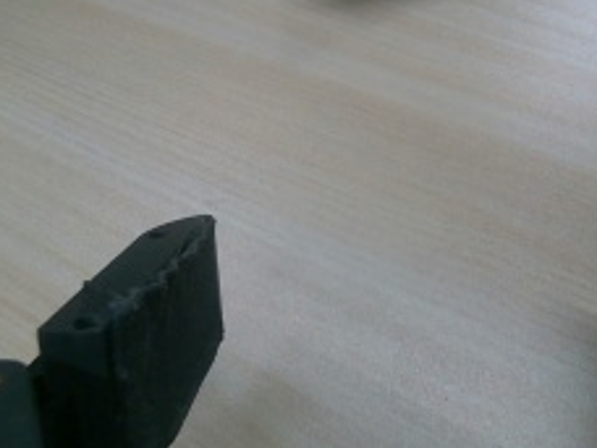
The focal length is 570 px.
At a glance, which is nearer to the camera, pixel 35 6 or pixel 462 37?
pixel 462 37

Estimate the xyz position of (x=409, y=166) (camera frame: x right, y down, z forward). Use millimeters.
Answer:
(27, -14, 137)

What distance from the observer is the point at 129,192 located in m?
0.149

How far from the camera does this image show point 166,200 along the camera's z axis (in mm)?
146

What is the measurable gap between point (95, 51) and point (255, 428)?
0.128m

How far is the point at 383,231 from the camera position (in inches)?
5.08

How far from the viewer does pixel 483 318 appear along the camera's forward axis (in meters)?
0.114

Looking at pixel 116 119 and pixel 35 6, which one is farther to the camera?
pixel 35 6

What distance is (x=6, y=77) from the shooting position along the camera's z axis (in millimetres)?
183

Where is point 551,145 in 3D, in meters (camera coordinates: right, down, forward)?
(0.062, -0.019, 0.133)

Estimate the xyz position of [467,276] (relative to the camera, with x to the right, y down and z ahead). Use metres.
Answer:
(0.036, 0.011, 0.119)

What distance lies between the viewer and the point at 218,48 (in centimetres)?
17.3

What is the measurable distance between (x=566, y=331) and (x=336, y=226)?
0.179 feet

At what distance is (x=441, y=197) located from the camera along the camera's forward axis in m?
0.131

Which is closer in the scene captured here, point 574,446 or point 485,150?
point 574,446

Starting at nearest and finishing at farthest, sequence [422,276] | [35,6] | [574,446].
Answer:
[574,446]
[422,276]
[35,6]

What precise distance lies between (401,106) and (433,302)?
0.187 feet

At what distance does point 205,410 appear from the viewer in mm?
115

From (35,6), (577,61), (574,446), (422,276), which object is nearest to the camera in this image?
(574,446)

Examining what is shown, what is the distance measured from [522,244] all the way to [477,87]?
4.9 centimetres

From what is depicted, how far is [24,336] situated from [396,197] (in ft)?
0.287

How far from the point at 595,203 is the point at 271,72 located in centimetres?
9.4

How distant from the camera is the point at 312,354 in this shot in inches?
4.61
